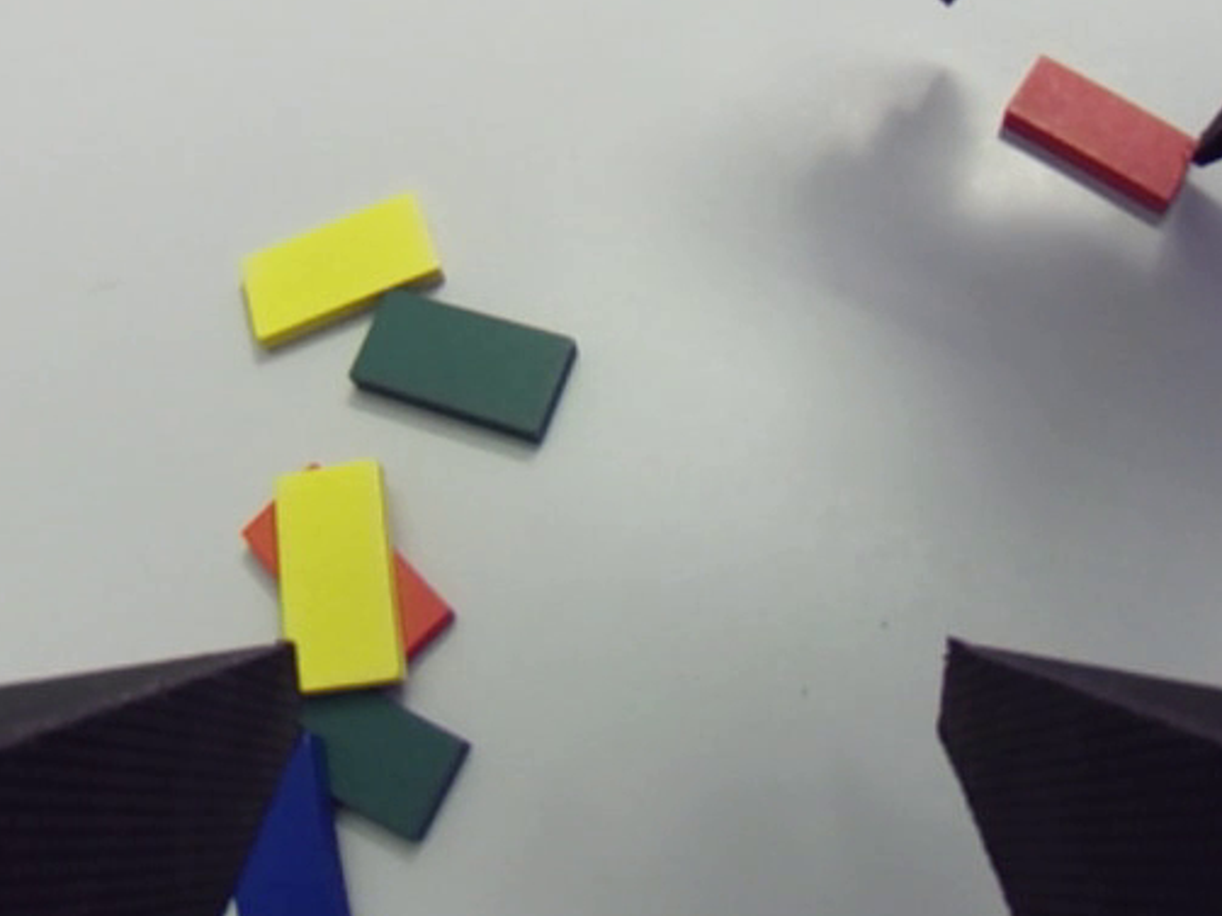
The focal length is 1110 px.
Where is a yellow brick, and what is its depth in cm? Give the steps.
Pixel: (321, 275)
Edges: (247, 306), (427, 233)
Size in pixels = √((427 - 247)² + (306 - 233)²) = 194 px
Actual size ≈ 4.2 cm
Distance = focal length · actual size / size in pixels = 1110 · 4.2 / 194 = 24.0 cm
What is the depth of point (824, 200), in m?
0.227
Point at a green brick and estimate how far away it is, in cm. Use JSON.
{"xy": [450, 360], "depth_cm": 21.6}
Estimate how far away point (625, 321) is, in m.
0.221
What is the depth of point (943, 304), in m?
0.215
